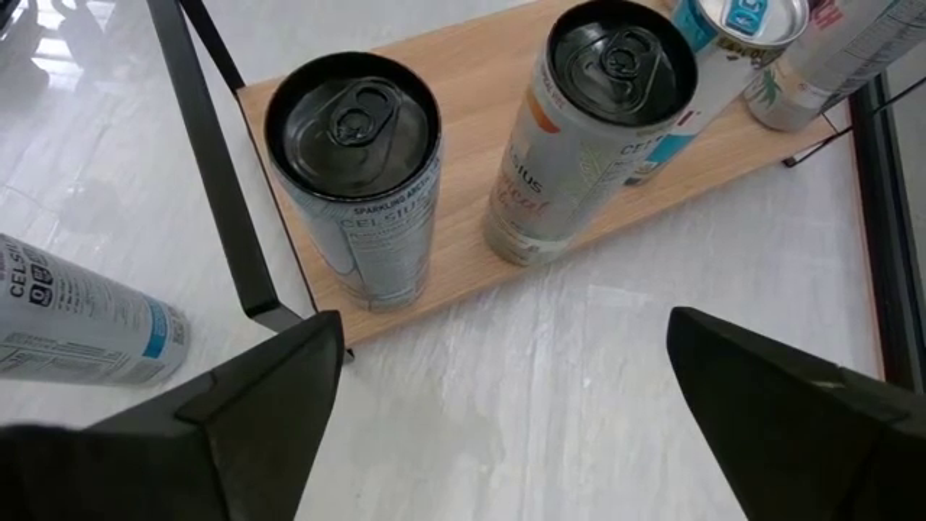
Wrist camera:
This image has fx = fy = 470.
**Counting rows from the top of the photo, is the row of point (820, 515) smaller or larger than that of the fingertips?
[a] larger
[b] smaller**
a

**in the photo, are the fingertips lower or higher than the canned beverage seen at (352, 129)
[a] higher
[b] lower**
b

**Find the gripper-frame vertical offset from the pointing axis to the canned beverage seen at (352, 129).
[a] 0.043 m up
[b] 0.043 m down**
a

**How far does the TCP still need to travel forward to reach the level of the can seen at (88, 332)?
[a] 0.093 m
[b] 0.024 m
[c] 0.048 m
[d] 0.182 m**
a

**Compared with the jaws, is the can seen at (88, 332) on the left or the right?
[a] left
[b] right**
a

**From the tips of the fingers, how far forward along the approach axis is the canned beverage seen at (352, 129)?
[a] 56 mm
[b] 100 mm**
a

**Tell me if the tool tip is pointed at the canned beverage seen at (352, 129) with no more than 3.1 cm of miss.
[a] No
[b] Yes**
a

